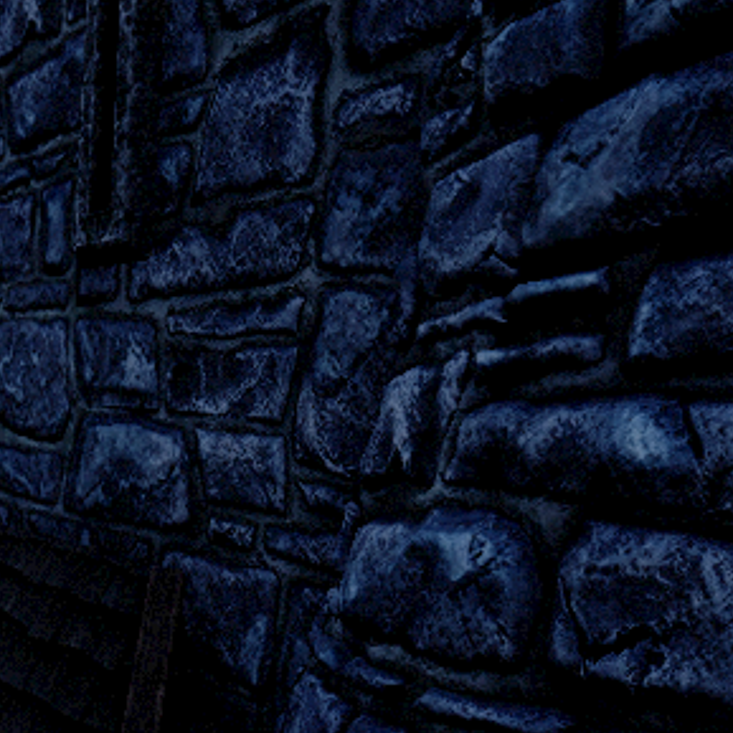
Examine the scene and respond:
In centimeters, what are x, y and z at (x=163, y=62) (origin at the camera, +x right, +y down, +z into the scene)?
(-108, -155, 444)

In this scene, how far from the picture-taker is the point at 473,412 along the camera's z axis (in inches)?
103

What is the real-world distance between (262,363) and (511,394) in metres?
1.51

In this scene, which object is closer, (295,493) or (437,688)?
(437,688)

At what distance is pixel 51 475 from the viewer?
4.84 metres

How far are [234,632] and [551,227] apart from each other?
2.35 metres

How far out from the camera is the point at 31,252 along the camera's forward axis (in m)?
5.19

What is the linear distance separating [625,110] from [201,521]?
2573 millimetres

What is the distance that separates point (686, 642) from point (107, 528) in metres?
3.34

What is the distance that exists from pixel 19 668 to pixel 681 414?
11.2 feet

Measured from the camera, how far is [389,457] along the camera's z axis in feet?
9.87

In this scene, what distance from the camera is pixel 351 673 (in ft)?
8.73

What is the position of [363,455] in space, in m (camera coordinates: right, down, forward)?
(-0.02, 0.38, 3.29)

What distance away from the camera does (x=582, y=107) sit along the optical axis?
265 centimetres

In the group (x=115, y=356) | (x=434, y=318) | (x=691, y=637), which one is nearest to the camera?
(x=691, y=637)

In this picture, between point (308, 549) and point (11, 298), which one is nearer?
point (308, 549)

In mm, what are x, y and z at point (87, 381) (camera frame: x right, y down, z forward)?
(-1648, 103, 4663)

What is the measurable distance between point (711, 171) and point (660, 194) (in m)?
0.12

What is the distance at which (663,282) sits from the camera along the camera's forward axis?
2244 mm

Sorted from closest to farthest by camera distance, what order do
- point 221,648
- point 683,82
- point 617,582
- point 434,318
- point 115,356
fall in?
1. point 617,582
2. point 683,82
3. point 434,318
4. point 221,648
5. point 115,356

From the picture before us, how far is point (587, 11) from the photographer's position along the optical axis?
103 inches

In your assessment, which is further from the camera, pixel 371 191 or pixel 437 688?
pixel 371 191

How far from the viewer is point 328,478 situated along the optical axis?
3428mm
